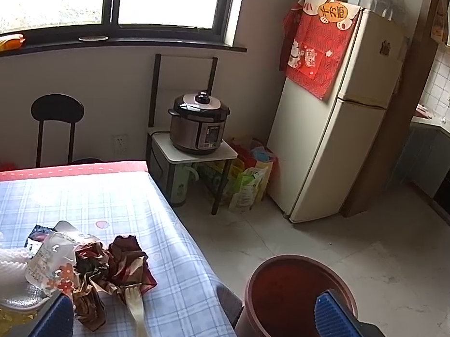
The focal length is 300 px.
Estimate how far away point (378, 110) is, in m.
1.441
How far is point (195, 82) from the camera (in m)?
1.608
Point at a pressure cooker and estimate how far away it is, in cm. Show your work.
Location: (199, 116)
Edges: (171, 116), (224, 128)
Span in the image = sqrt((224 - 171)^2 + (128 - 116)^2) = 54 px
True span: about 26.0 cm
Distance = focal length * true span / span in the image = 300 * 26.0 / 54 = 144.4 cm
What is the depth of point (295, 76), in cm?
153.8
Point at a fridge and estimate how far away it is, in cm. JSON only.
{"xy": [320, 142], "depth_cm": 149.7}
